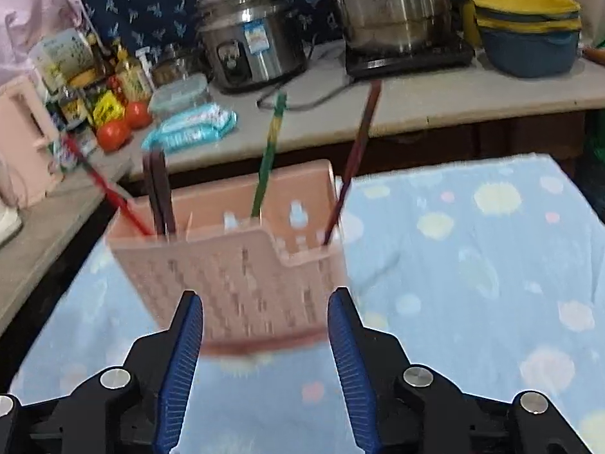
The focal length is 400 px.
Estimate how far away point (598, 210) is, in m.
0.734
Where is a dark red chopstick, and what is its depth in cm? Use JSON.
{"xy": [356, 152], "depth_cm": 29.7}
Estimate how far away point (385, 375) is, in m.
0.079
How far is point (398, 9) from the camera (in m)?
0.693
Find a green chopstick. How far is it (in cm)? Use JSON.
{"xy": [263, 176], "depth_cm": 31.3}
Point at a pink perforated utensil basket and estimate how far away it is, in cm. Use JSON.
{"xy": [263, 281], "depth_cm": 30.3}
